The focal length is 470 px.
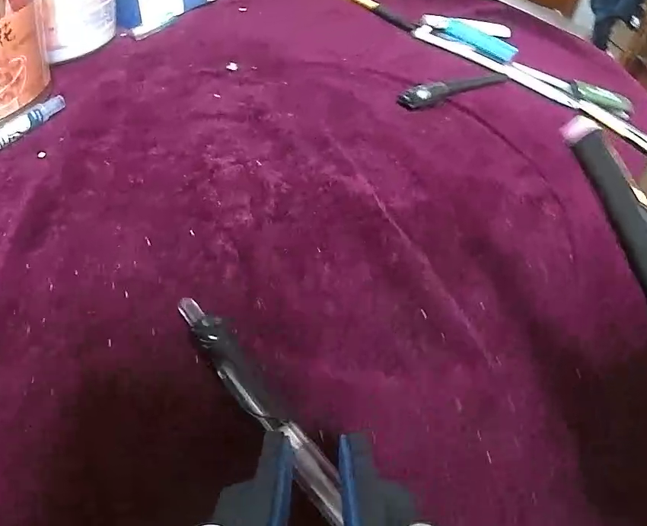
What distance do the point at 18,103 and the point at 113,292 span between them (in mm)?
142

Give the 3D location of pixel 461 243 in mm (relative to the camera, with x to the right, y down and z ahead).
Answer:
(62, -9, 206)

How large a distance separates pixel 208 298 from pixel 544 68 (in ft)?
1.380

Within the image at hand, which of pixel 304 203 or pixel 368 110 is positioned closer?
pixel 304 203

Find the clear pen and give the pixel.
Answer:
(260, 402)

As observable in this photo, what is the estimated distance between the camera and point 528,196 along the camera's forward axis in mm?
246

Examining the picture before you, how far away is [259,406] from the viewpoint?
13.5 centimetres

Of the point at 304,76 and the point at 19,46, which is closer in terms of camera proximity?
the point at 19,46

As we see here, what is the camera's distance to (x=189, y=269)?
168 mm

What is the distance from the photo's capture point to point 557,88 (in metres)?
0.367

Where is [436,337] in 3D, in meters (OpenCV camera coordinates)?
(0.042, 0.027, 0.170)

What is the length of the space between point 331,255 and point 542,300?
9.7 cm

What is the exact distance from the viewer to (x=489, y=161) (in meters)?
0.260

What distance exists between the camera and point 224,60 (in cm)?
27.8

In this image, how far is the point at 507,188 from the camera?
0.807 ft

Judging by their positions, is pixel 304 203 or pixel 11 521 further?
pixel 304 203

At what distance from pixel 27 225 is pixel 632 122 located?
512 mm

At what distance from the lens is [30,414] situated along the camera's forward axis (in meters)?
0.120
